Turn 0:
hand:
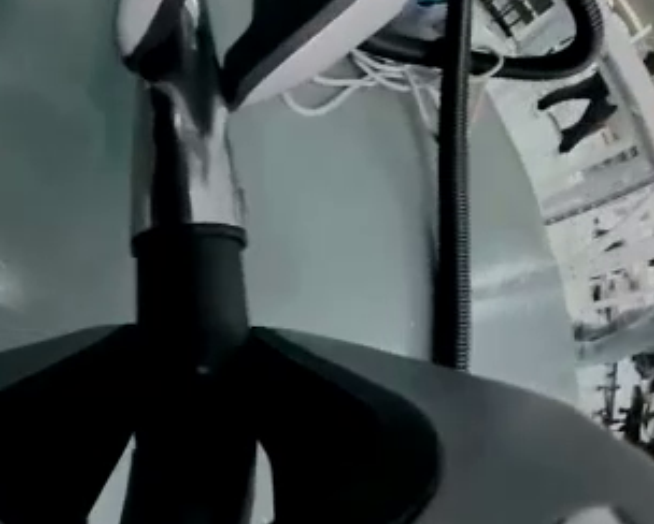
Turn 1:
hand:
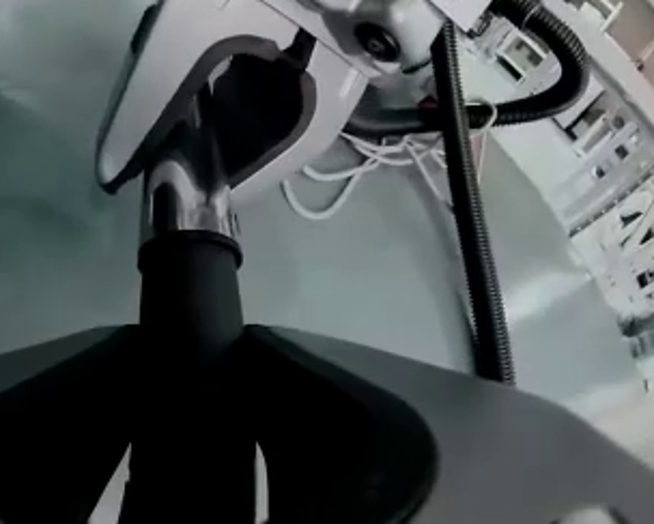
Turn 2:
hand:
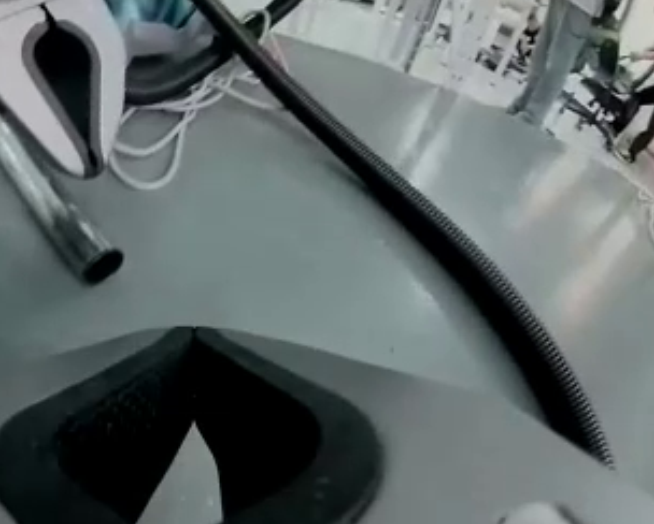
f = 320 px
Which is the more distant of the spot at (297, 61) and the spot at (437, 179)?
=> The spot at (297, 61).
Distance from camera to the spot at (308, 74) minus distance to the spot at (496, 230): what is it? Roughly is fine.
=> 14 centimeters.
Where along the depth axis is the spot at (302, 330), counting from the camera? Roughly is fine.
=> 27 centimeters.
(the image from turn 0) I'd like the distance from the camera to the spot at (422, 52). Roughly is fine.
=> 43 centimeters.
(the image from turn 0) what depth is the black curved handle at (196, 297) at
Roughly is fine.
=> 9 centimeters.
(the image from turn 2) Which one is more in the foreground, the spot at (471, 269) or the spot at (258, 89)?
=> The spot at (471, 269).
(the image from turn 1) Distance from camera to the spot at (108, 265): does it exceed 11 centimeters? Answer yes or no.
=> Yes.
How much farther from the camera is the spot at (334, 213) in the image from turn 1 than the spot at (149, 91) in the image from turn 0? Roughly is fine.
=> 27 centimeters.
